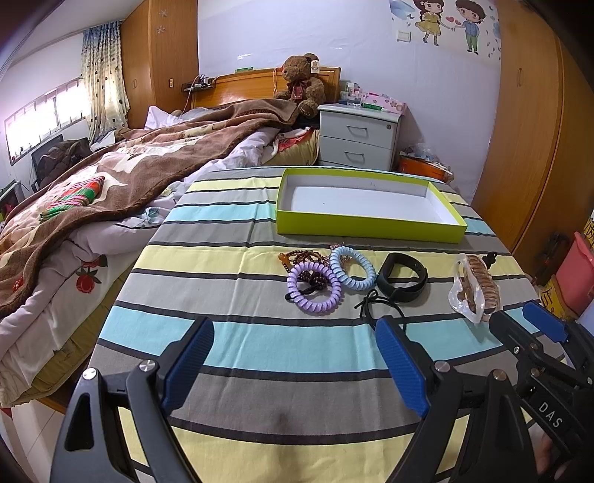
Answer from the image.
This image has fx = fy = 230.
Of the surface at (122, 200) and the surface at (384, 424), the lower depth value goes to the surface at (384, 424).
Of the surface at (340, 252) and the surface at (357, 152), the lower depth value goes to the surface at (340, 252).
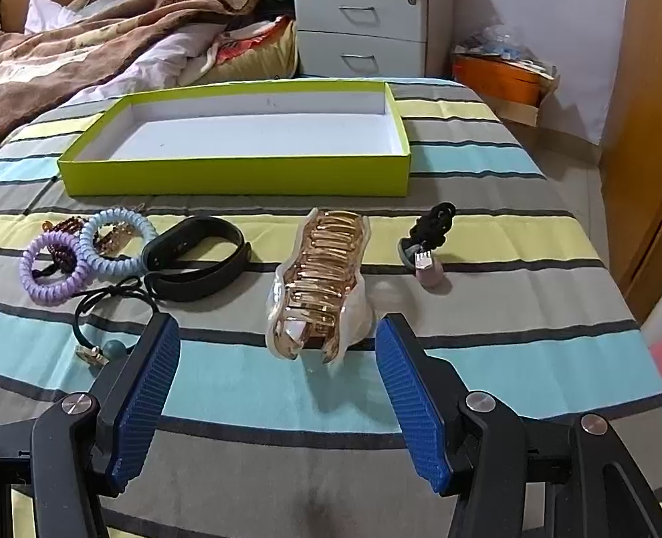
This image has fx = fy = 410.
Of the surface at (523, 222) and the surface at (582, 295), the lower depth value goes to the surface at (582, 295).
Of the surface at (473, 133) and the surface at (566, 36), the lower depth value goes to the surface at (473, 133).
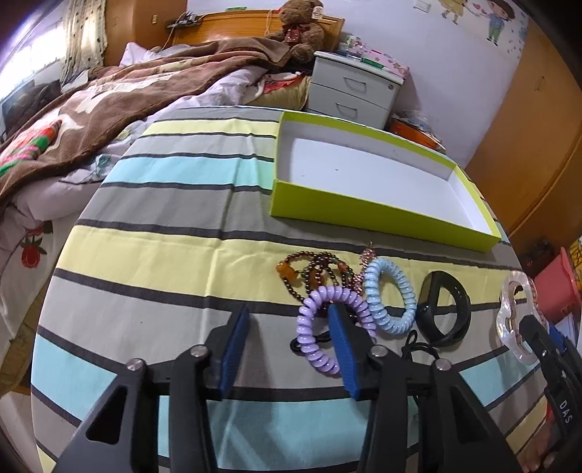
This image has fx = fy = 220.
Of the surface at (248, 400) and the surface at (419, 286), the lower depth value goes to the surface at (248, 400).
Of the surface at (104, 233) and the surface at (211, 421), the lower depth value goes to the surface at (211, 421).
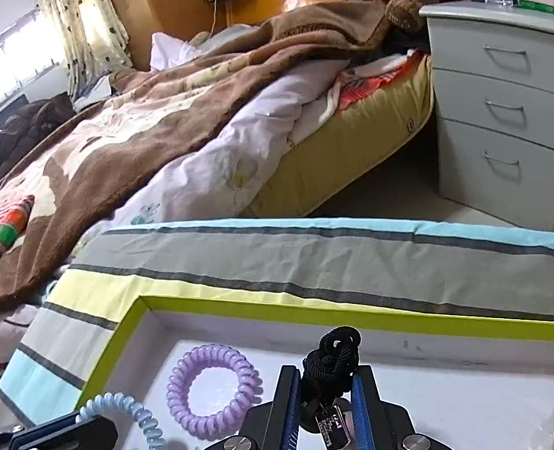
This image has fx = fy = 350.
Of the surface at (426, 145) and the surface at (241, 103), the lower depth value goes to the surface at (241, 103).
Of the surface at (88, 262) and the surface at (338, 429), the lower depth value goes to the surface at (338, 429).
